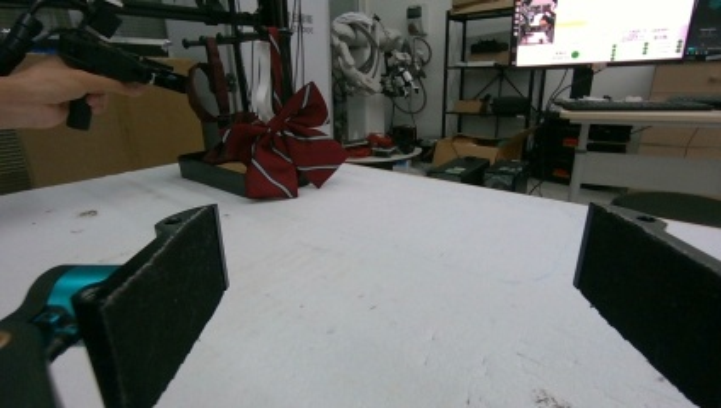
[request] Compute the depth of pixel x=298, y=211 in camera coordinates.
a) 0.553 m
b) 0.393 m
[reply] b)
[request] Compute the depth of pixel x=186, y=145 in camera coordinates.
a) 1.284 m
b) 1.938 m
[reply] b)
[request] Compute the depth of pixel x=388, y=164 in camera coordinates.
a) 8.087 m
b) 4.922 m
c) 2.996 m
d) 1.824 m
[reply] c)
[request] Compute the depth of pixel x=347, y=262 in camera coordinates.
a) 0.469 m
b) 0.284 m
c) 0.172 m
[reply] b)
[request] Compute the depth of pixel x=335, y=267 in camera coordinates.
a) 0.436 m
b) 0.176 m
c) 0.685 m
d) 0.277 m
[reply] d)
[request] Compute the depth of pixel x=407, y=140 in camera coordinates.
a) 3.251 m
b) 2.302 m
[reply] a)
